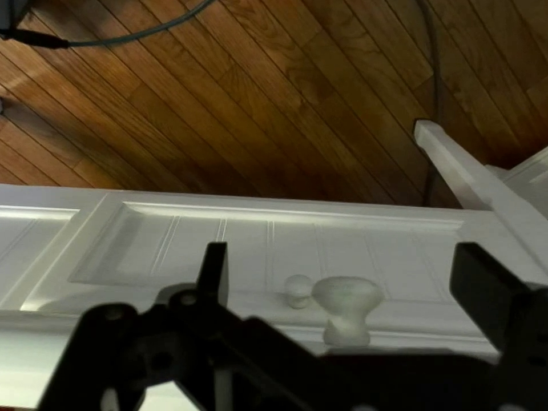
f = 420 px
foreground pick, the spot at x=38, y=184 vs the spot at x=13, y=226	spot at x=13, y=226
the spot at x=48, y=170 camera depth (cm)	103.1
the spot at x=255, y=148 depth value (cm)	101.7
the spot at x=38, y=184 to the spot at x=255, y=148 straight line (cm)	55.8
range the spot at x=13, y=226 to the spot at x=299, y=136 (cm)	66.1
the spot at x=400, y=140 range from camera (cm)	102.0
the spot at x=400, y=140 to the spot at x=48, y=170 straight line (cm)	86.9
